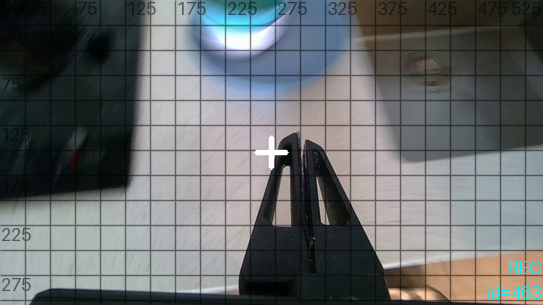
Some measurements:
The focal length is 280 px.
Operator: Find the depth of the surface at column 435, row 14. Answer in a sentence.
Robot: The distance from the camera to the surface at column 435, row 14 is 65.4cm.
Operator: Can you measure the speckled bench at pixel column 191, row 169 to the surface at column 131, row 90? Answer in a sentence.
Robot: Measured in 3D, the distance from the speckled bench at pixel column 191, row 169 to the surface at column 131, row 90 is 14.8cm.
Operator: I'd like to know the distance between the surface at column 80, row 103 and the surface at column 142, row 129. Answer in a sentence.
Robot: The surface at column 142, row 129 lies at a distance from the surface at column 80, row 103 of about 9.9cm.
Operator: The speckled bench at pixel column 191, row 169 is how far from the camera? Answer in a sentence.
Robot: In this image, the depth of the speckled bench at pixel column 191, row 169 is roughly 31.0cm.
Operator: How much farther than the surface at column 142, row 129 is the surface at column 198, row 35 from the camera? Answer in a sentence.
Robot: Measured from the camera, the surface at column 198, row 35 sits behind the surface at column 142, row 129 by 5.8cm.
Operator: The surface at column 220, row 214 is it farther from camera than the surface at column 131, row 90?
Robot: no
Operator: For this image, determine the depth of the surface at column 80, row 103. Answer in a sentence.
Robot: Looking through the camera, the surface at column 80, row 103 is about 35.2cm away.
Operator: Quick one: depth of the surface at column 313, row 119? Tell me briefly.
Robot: The depth of the surface at column 313, row 119 is 33.9cm.
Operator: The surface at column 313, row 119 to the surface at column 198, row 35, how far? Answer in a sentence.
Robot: In the real scene, the surface at column 313, row 119 and the surface at column 198, row 35 are separated by 20.9cm, point to point.
